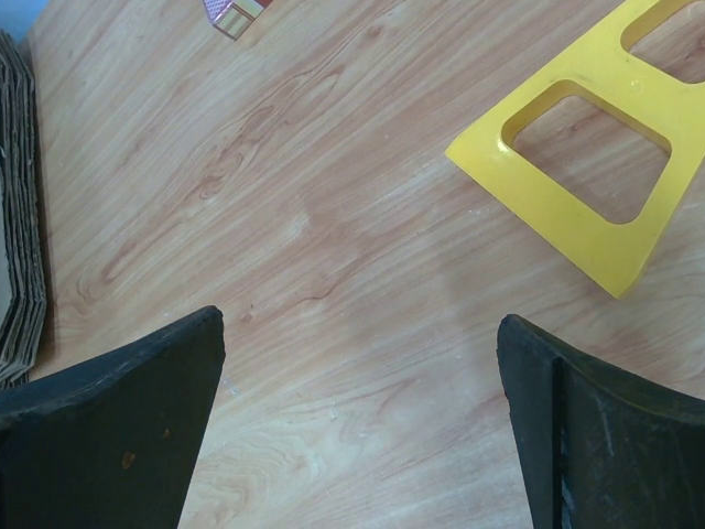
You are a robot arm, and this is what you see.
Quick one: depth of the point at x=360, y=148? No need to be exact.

Depth: 26 cm.

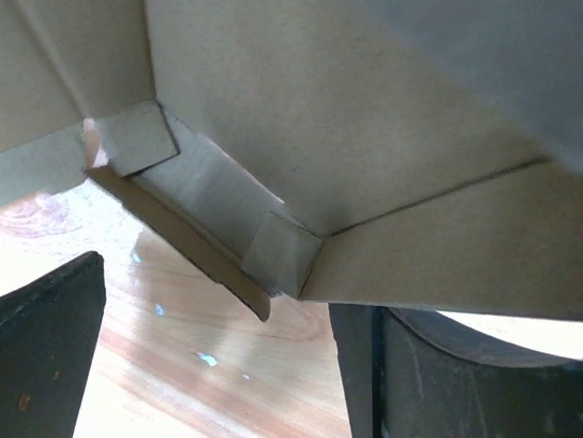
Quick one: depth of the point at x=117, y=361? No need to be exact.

Depth: 17 cm.

